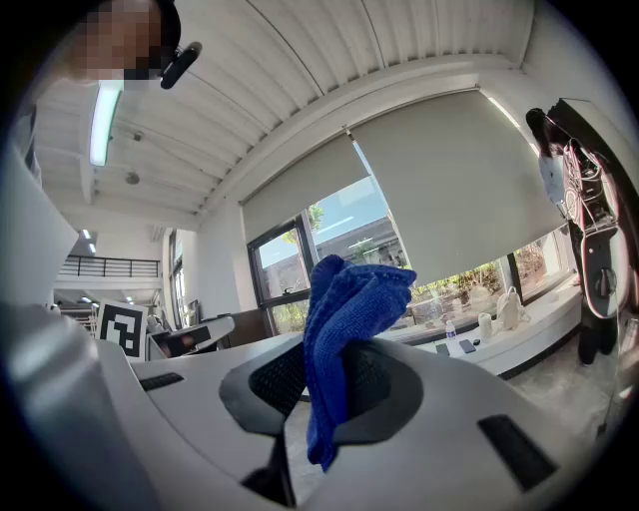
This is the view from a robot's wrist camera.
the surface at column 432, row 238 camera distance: 101 centimeters
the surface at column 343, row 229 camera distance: 149 centimeters
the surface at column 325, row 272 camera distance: 11 centimeters
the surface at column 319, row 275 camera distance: 11 centimeters
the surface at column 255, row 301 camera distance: 180 centimeters
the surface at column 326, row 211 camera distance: 159 centimeters
